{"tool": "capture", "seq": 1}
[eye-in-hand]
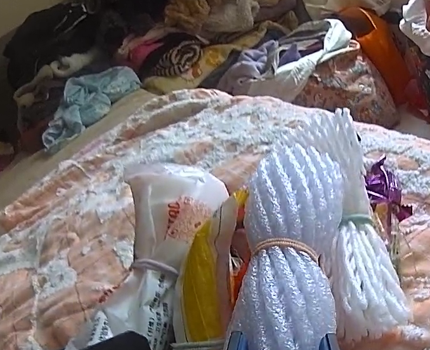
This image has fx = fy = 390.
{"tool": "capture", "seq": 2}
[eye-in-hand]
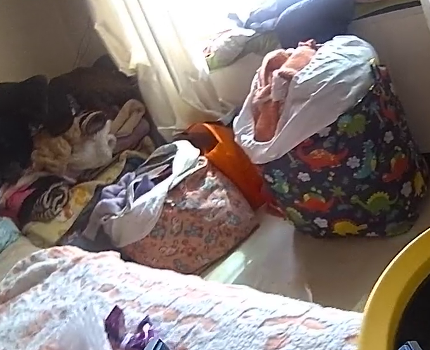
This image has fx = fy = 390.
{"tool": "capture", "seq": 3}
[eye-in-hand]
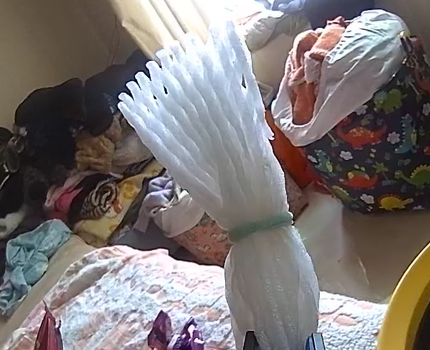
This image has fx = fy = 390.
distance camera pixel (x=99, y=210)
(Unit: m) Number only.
1.75

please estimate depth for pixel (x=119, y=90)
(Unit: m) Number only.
1.92

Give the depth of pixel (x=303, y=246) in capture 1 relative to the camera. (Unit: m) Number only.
0.15

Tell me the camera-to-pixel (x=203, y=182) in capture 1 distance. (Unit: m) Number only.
0.24

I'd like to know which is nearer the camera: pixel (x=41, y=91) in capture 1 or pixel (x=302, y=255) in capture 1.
pixel (x=302, y=255) in capture 1

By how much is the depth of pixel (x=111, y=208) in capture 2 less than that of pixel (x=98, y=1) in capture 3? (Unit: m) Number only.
0.97

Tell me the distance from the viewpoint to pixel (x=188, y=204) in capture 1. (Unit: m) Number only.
0.22

